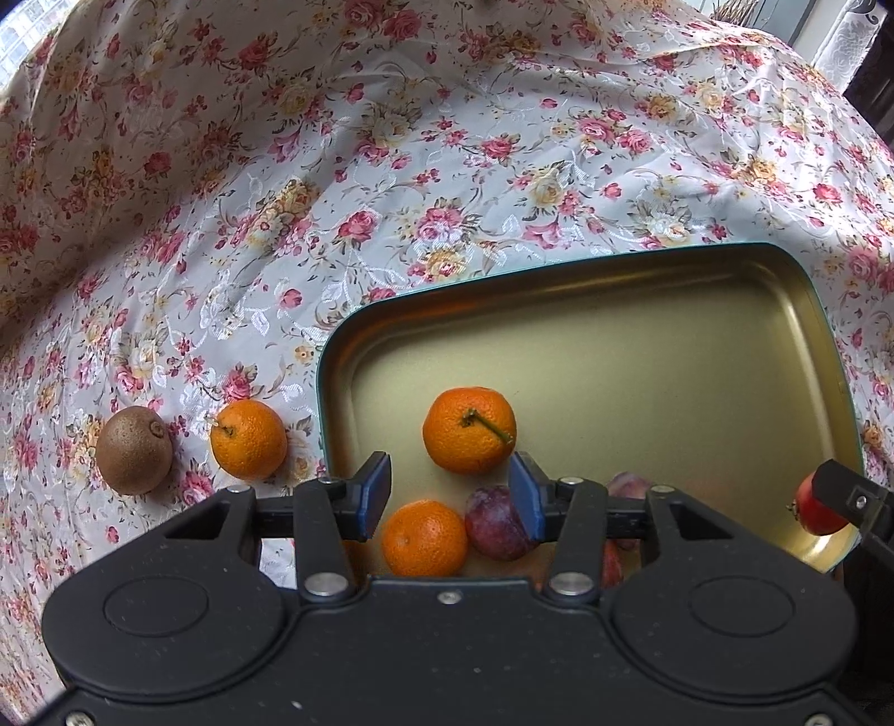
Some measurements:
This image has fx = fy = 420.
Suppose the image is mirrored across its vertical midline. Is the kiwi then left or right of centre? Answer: right
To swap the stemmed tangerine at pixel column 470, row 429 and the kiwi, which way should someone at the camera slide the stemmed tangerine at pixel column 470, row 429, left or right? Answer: left
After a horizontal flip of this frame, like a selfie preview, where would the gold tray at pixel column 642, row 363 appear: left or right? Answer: left
